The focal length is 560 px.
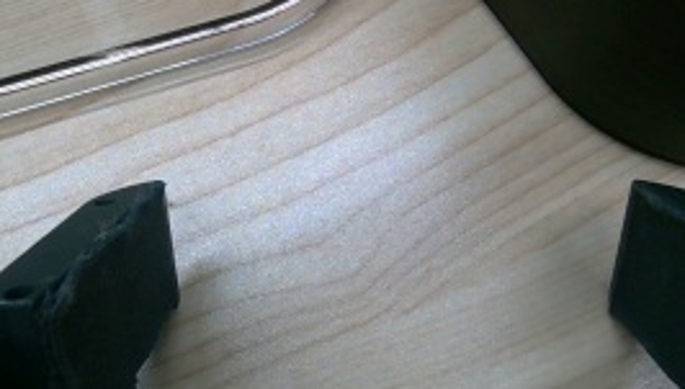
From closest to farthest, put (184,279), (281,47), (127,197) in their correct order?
(127,197), (184,279), (281,47)

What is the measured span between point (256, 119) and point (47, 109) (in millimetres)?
43

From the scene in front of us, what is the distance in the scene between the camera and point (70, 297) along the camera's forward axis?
0.061m

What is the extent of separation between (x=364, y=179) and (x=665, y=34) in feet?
0.189

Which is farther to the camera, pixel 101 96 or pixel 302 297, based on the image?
pixel 101 96

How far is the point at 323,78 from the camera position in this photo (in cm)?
12.3

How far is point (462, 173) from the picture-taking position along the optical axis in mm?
112

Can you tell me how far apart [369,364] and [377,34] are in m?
0.074

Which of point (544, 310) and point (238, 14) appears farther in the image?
point (238, 14)

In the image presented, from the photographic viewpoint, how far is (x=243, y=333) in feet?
0.318

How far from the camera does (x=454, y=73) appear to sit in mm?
123

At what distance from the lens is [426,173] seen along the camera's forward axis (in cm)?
11.2

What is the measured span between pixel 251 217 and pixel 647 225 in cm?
6.8

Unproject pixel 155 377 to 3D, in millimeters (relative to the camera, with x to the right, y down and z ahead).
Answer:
(-32, 31, 93)

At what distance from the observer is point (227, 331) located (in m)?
0.097

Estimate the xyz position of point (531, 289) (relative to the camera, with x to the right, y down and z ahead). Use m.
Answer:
(0.035, 0.017, 0.100)

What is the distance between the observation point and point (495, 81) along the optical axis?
122mm

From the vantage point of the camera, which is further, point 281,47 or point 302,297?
point 281,47

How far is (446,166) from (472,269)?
22 millimetres

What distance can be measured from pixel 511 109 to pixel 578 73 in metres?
0.015

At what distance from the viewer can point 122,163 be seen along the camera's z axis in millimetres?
113

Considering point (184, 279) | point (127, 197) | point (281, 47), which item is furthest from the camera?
point (281, 47)

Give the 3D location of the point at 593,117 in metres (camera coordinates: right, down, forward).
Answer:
(0.052, -0.016, 0.114)
